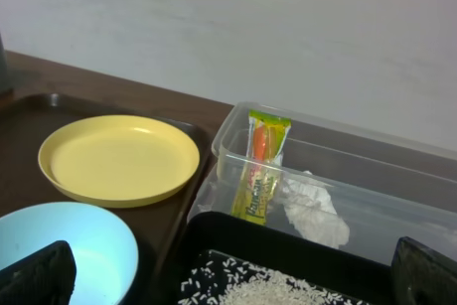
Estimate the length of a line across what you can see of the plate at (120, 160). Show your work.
True size ~ 18.1 cm
Opposite edges: (39, 161), (199, 161)
Size in pixels = 199 - 39 = 160 px
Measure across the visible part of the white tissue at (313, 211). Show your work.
True size ~ 4.4 cm
Opposite edges: (292, 224), (330, 202)
Size in pixels = sqrt((330 - 292)**2 + (224 - 202)**2) = 44 px
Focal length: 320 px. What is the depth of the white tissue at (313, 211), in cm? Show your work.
Depth = focal length * true size / size in pixels = 320 * 4.4 / 44 = 32.0 cm
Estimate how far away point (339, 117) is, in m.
0.580
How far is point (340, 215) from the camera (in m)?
0.327
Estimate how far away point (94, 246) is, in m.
0.261
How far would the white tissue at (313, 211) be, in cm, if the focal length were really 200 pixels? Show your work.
Depth = focal length * true size / size in pixels = 200 * 4.4 / 44 = 20.0 cm
